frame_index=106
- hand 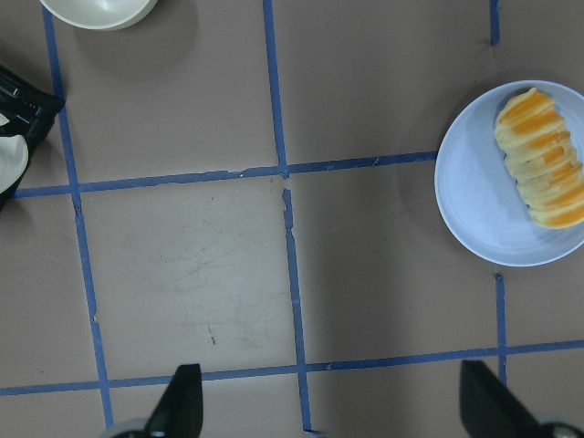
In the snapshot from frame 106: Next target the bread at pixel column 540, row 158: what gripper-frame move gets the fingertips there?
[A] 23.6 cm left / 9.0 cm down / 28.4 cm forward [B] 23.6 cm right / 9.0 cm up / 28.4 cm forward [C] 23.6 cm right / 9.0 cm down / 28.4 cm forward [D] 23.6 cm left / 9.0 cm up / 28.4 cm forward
B

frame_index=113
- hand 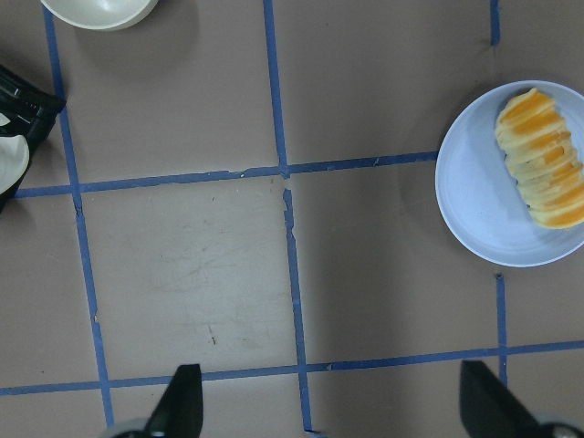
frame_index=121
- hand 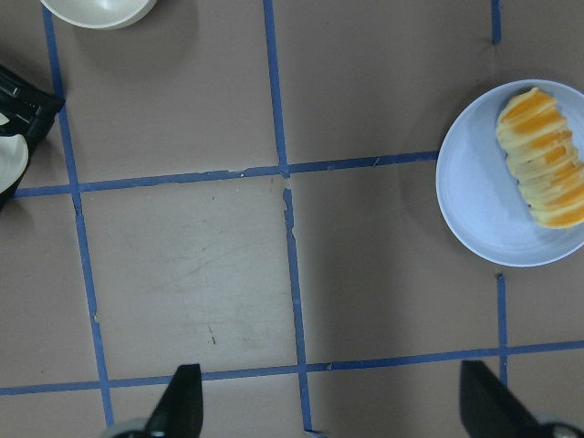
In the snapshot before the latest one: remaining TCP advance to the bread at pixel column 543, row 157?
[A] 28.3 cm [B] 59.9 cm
A

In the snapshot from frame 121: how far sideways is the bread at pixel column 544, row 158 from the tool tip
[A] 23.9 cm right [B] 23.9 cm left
A

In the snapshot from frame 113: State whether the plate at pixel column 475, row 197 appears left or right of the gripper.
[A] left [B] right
B

